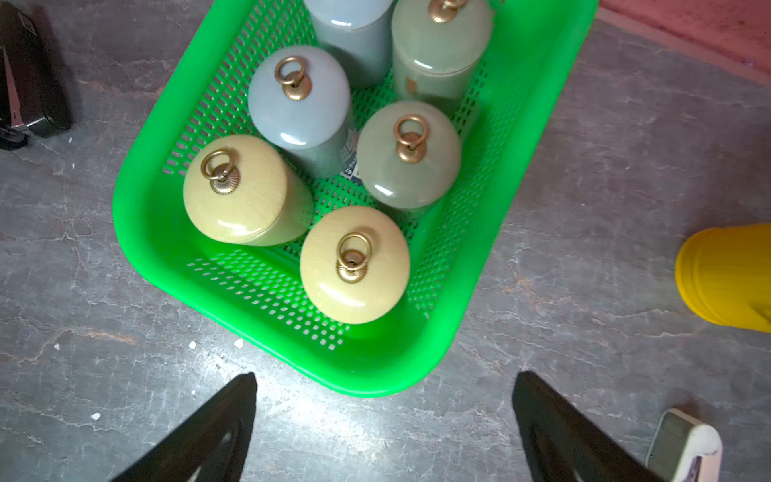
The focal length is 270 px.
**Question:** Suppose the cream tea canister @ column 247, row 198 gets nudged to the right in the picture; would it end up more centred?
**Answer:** yes

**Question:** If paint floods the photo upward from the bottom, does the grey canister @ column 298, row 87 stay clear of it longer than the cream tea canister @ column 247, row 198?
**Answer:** yes

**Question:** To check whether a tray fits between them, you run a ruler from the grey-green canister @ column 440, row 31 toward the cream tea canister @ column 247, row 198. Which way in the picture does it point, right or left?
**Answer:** left

